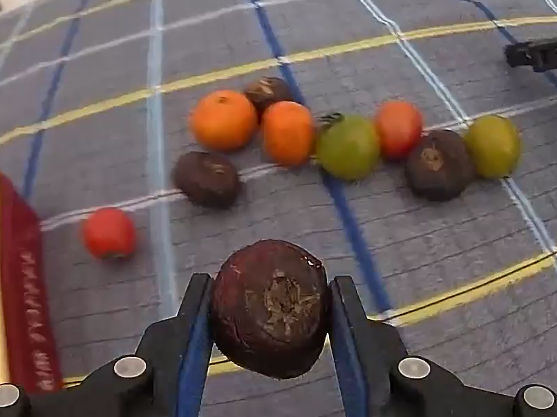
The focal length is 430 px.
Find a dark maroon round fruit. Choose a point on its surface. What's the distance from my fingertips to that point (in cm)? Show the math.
Where the fingertips would meet: at (268, 286), depth: about 13.1 cm
Dark maroon round fruit: at (207, 177), depth: about 23.0 cm
Ahead = object depth - fingertip depth = 23.0 - 13.1 = 9.9 cm
Right of the fingertips: about -3.3 cm
Down from the fingertips: about -3.4 cm
Distance = sqrt(ahead^2 + right^2 + down^2) = sqrt(9.9^2 + (-3.3)^2 + (-3.4)^2) = 11.0 cm
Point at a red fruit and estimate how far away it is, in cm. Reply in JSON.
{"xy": [108, 233], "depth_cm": 21.6}
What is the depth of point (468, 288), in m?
0.19
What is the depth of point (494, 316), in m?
0.18
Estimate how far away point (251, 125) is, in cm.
26.5
